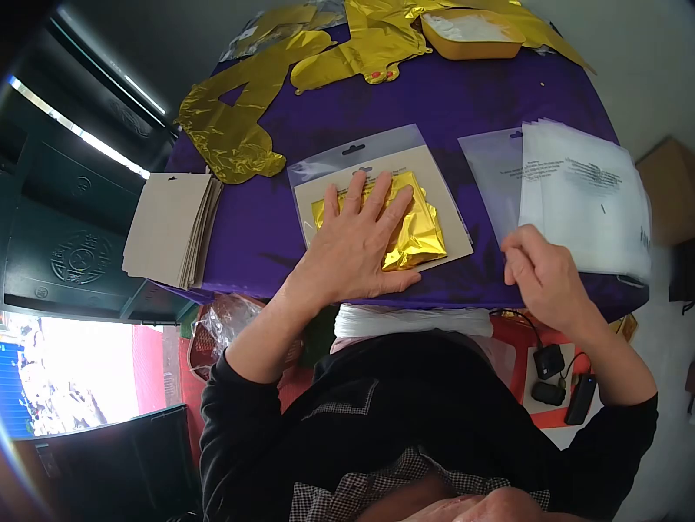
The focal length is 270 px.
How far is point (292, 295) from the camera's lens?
0.903 feet

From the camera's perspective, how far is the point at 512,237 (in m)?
0.233

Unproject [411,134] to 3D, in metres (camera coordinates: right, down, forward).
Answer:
(0.089, -0.182, 0.346)

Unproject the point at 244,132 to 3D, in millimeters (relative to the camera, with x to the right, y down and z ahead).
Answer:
(-185, -222, 407)

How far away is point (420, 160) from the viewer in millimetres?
335

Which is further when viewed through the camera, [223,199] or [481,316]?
[481,316]

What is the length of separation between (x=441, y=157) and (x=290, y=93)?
29.3 cm

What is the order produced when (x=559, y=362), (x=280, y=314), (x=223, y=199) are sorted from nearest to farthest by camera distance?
(x=280, y=314), (x=223, y=199), (x=559, y=362)

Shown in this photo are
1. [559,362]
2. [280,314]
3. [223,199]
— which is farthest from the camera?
[559,362]

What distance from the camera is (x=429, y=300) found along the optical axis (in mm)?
307

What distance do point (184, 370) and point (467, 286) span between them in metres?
1.503

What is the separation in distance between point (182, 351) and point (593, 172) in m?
1.730

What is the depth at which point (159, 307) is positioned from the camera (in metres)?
1.029

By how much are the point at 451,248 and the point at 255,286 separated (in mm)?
257

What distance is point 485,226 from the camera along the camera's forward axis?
0.302 meters

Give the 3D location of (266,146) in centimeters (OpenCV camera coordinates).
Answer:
(-13.3, -18.2, 38.8)

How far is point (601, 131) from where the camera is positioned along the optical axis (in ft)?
0.922

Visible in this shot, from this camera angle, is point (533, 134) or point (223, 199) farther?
point (223, 199)

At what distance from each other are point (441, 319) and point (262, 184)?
404mm

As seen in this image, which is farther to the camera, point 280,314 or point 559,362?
point 559,362

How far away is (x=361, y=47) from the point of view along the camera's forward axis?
0.398 meters

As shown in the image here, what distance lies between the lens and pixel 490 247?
0.296 m

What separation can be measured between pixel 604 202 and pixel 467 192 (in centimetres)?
22.9
